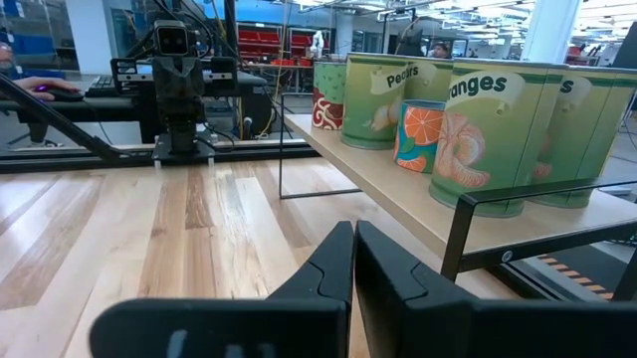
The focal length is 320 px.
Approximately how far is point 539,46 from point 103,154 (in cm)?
363.1

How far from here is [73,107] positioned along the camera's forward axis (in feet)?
3.189

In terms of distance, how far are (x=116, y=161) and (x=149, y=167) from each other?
66mm

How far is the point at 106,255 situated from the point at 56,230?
110mm

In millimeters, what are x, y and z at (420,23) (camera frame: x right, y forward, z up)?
(1093, 3549, 1731)

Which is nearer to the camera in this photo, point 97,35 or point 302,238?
point 302,238

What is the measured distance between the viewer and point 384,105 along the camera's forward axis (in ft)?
1.130

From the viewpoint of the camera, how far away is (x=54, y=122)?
1.971ft

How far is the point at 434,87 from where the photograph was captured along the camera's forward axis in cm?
36.5

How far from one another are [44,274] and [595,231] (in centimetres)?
52.1

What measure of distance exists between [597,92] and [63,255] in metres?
0.557

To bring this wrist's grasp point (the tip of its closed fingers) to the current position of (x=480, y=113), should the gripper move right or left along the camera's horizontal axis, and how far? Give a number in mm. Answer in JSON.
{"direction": "right", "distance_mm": 95}

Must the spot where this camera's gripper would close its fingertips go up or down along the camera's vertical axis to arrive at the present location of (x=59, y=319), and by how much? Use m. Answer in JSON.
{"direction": "down", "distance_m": 0.112}

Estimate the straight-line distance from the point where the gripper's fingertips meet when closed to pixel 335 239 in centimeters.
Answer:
2.2

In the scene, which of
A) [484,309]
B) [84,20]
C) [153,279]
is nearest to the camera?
[484,309]

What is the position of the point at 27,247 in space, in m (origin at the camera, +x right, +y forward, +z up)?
(-0.366, 0.397, -0.084)

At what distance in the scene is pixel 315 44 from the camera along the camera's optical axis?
3796mm

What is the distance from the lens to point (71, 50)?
356.0 cm

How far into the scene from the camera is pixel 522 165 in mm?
222

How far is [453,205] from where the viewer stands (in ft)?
0.771

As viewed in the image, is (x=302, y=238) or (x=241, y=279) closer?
(x=241, y=279)

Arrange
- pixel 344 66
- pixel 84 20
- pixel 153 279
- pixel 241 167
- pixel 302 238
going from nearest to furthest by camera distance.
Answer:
pixel 153 279 < pixel 344 66 < pixel 302 238 < pixel 241 167 < pixel 84 20

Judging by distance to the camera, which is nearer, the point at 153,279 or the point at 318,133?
the point at 153,279

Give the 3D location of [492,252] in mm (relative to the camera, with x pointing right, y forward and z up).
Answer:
(101, 190, -43)

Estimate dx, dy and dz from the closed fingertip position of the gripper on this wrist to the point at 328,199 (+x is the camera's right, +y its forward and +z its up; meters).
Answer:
(0.003, 0.474, -0.017)

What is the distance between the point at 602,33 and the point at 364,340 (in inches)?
159.51

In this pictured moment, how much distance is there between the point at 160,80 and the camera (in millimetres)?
507
